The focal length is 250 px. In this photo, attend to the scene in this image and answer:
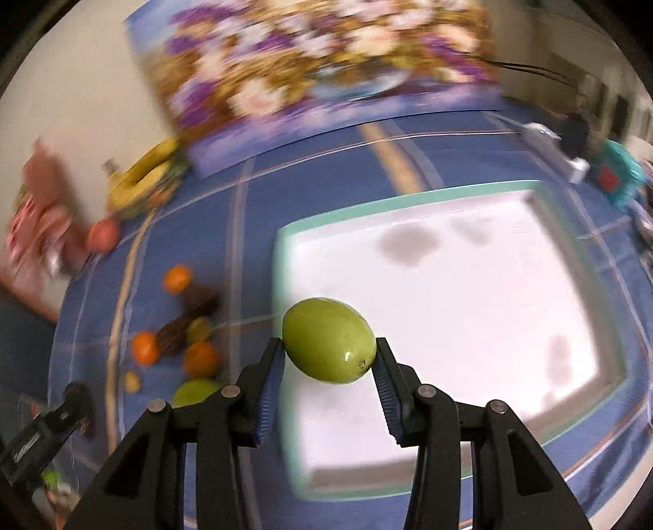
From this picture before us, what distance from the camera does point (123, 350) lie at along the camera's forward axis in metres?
0.253

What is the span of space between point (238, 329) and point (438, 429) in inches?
8.08

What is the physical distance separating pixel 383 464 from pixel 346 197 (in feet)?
0.850

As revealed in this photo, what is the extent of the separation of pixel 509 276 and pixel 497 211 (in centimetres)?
8.0

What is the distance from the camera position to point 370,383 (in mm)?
174

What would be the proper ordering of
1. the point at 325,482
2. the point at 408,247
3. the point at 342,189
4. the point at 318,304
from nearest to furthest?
the point at 318,304
the point at 325,482
the point at 408,247
the point at 342,189

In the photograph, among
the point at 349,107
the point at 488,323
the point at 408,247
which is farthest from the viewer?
the point at 349,107

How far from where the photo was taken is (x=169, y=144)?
0.335 metres

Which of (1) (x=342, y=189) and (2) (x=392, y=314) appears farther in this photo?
(1) (x=342, y=189)

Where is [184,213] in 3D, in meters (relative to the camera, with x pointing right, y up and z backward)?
(-0.228, 0.109, -0.351)

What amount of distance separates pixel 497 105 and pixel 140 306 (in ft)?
2.272

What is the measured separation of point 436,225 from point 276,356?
0.199 meters

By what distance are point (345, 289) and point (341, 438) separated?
0.408 ft

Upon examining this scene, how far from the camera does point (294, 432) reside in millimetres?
150

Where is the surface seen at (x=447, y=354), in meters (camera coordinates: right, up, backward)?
(0.093, -0.057, -0.169)

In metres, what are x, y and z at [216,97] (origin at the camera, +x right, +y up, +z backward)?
(-0.171, 0.289, -0.291)

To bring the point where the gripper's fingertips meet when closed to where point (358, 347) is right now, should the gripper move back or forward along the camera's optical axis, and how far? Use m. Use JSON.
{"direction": "back", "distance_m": 0.034}

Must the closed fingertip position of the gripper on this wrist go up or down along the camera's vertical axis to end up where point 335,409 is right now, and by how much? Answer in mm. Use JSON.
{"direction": "down", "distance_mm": 60}

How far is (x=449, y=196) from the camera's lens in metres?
0.214

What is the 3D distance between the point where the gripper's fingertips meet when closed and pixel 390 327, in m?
0.080

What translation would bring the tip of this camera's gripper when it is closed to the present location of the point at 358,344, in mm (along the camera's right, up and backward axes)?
(12, 11, 33)

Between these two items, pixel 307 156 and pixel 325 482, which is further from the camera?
pixel 307 156

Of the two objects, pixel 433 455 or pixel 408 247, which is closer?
pixel 433 455

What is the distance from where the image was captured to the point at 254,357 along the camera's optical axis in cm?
20.9

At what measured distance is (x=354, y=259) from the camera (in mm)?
229

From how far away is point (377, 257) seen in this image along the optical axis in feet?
0.736

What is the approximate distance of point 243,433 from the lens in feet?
0.201
